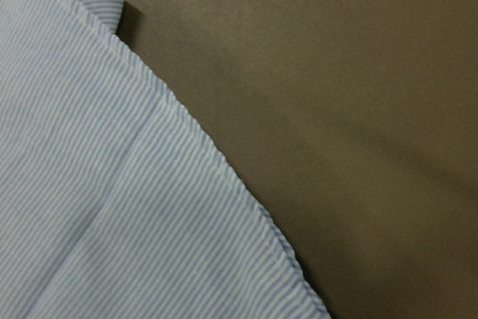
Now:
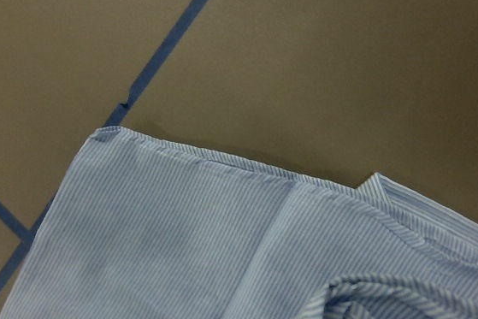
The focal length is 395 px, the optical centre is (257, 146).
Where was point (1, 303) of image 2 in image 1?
out of view
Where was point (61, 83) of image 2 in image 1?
out of view
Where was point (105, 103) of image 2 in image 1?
out of view
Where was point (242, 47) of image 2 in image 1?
out of view
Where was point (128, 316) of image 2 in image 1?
out of view
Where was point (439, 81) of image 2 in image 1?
out of view
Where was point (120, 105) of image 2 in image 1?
out of view
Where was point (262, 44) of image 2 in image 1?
out of view
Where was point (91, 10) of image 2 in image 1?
out of view
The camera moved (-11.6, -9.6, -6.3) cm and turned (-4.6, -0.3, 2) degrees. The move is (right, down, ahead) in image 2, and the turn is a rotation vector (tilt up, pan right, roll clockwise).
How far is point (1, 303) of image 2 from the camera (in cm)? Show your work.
In image 1: out of view, so can't triangulate
Depth by eye ≈ 29.9 cm
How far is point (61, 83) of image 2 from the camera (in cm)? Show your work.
In image 1: out of view, so can't triangulate
Depth by eye ≈ 29.8 cm
